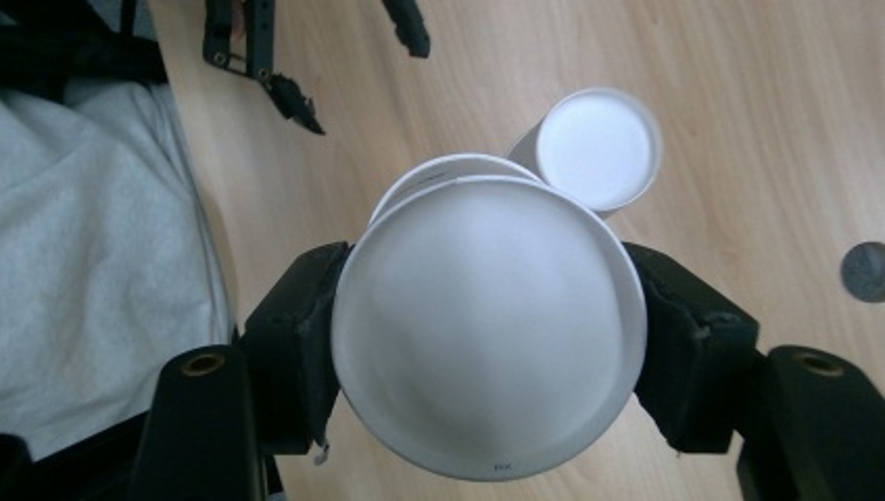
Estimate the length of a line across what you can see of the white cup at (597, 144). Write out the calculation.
Physical size ≈ 5.6 cm
Endpoints: (549, 113), (652, 180)
Apparent size = √((652 - 549)² + (180 - 113)²) = 123 px
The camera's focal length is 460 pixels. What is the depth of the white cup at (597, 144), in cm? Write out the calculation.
Distance from the camera = focal length × physical size / apparent size = 460 × 5.6 / 123 = 20.9 cm
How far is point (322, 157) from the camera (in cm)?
38.5
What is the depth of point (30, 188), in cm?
31.3
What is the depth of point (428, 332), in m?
0.076
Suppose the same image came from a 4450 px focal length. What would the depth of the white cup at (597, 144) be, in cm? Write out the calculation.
Distance from the camera = focal length × physical size / apparent size = 4450 × 5.6 / 123 = 202.6 cm
